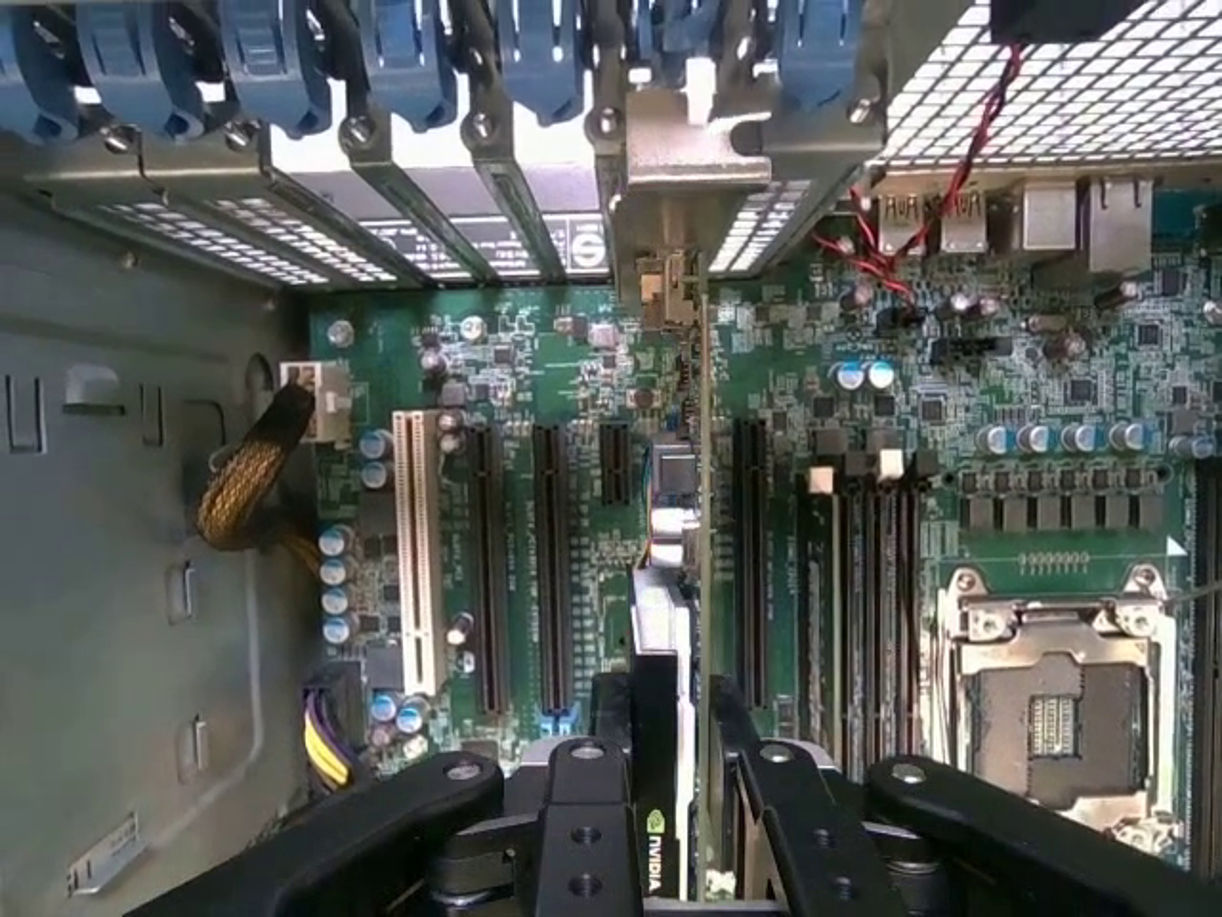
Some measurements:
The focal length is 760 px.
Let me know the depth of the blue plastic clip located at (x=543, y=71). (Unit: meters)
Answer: 0.109 m
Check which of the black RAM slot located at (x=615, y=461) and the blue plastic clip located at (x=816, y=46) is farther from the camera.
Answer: the black RAM slot
